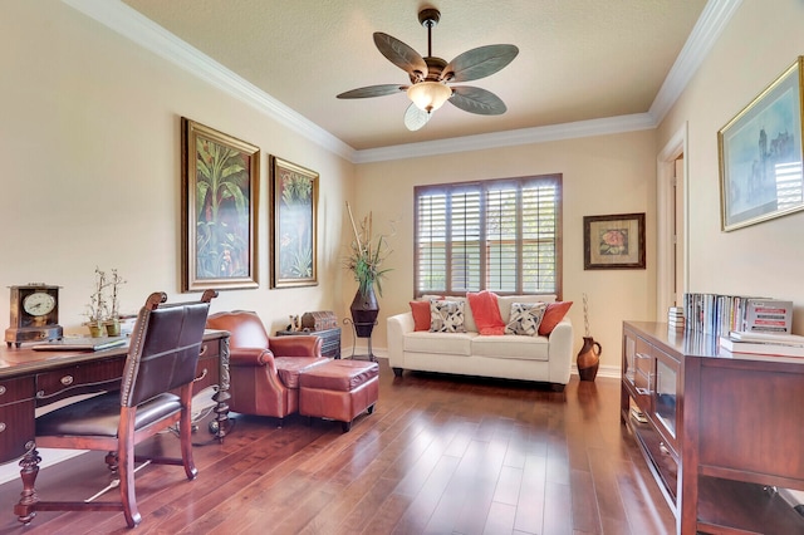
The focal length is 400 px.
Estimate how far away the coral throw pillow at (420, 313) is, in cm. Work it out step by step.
Edges: (419, 300), (422, 331)
Physical size ≈ 37.0 cm
Size in pixels = √((422 - 419)² + (331 - 300)²) = 31 px
Distance = focal length · physical size / size in pixels = 400 · 37.0 / 31 = 477.4 cm
